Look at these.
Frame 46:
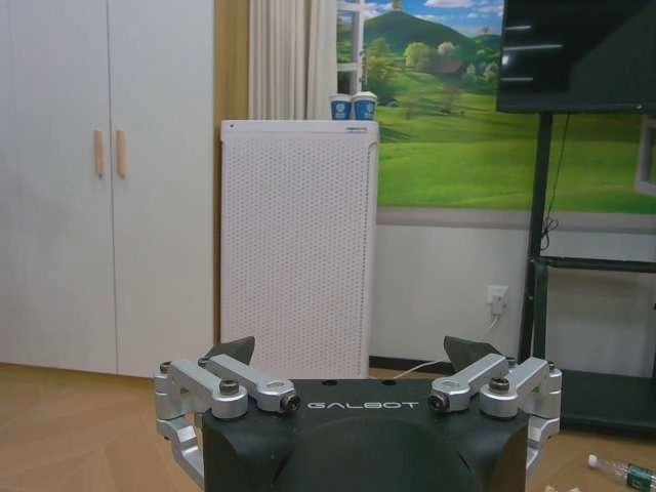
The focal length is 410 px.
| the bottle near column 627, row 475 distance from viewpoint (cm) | 116 |
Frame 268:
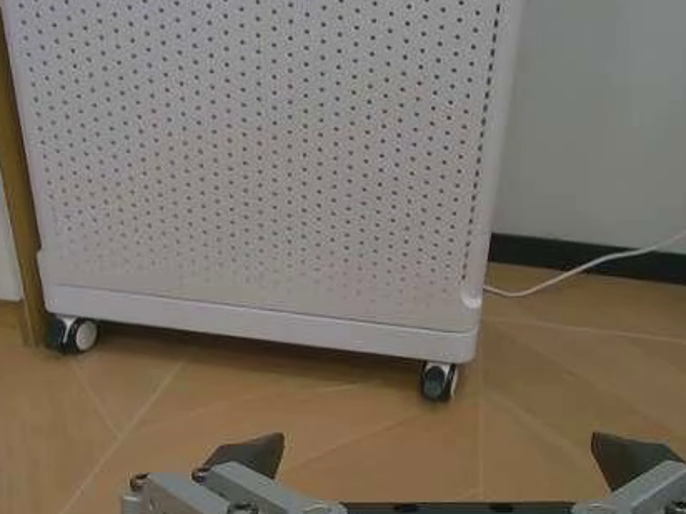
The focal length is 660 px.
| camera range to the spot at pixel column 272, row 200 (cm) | 76 |
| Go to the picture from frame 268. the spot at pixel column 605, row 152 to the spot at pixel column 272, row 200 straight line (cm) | 67 |
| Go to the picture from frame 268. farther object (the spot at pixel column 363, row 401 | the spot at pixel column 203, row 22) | spot at pixel column 363, row 401 |
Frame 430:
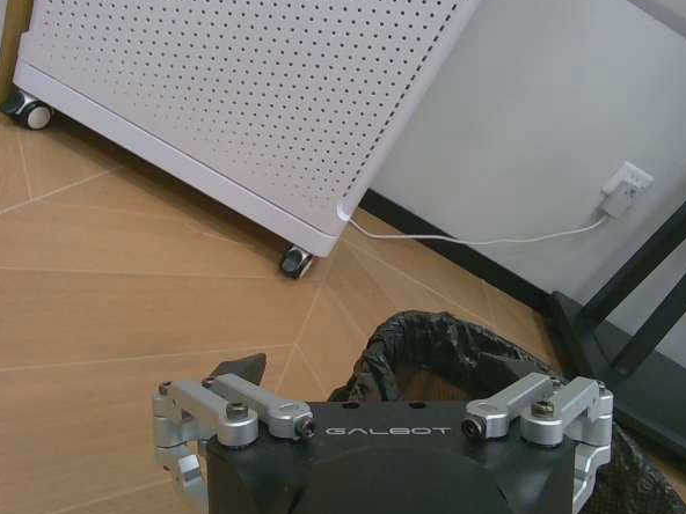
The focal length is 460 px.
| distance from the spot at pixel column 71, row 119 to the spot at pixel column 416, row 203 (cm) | 78 |
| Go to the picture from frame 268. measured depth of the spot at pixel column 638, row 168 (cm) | 113 |
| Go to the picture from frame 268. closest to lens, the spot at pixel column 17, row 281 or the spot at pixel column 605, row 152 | spot at pixel column 17, row 281 |
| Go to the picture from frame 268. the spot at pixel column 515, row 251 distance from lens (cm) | 123 |
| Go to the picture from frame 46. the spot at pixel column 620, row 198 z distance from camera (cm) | 168 |
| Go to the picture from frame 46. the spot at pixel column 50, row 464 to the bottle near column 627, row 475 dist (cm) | 167 |
